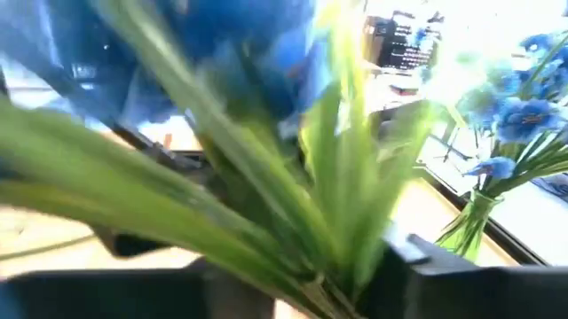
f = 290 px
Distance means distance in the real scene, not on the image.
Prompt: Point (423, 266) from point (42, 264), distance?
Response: 40 centimetres

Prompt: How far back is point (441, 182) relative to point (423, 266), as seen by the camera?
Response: 52 centimetres

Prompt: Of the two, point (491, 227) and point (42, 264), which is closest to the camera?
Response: Point (42, 264)

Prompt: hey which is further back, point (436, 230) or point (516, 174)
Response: Point (436, 230)

